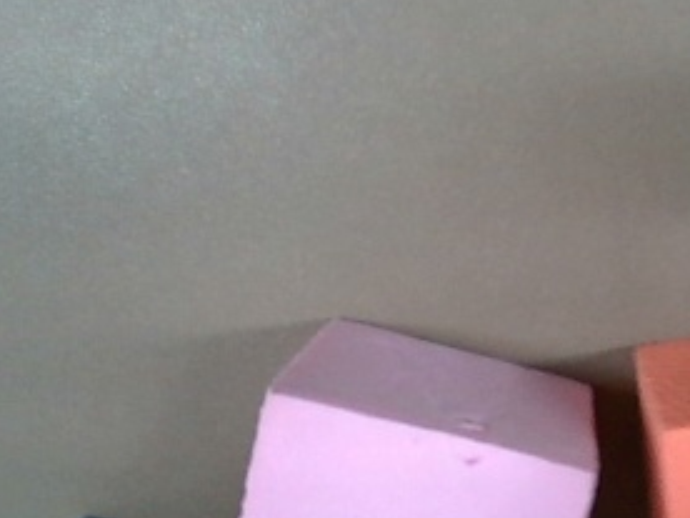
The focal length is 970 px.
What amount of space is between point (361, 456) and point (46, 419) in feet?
0.362

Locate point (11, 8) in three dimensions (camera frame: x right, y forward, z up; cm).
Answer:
(-7.2, 24.2, 5.4)

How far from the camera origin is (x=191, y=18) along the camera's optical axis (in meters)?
0.233

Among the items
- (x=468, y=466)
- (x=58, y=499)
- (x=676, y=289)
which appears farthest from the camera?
(x=58, y=499)

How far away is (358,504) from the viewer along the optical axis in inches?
7.14

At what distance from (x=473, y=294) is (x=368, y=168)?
38 millimetres

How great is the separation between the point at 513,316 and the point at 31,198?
11.7 centimetres

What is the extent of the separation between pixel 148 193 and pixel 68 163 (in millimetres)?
20

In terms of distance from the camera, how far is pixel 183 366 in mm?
249

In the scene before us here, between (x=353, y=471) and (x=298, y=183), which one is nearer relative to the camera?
(x=353, y=471)

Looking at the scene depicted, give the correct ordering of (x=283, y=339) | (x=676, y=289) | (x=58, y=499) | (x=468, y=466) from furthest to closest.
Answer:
(x=58, y=499) → (x=283, y=339) → (x=676, y=289) → (x=468, y=466)

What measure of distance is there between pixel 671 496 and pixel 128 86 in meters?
0.152

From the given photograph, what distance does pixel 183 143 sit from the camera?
0.239m

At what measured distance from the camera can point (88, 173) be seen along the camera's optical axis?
0.803ft

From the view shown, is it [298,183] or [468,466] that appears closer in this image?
[468,466]

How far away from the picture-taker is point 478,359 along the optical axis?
23.0cm

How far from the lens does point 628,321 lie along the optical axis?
0.733 feet

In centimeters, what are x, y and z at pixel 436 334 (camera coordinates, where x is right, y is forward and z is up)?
(2.2, 23.4, -1.8)

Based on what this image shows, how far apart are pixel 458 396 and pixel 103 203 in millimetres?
100

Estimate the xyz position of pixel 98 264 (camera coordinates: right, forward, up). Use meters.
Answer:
(-0.058, 0.248, -0.002)

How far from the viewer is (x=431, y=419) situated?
7.19 inches

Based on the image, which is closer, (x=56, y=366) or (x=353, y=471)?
(x=353, y=471)

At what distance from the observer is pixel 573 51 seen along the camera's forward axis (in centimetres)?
21.6
